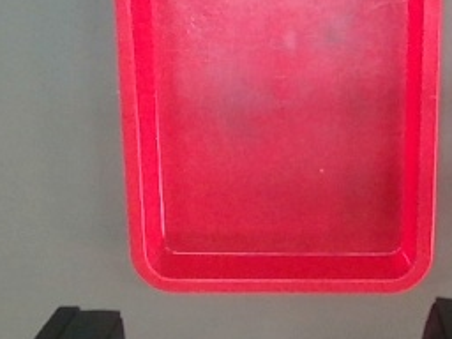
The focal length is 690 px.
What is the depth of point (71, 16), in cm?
58.6
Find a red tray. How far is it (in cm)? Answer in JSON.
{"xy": [279, 23], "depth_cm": 58.4}
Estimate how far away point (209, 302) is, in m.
0.64
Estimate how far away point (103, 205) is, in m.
0.62
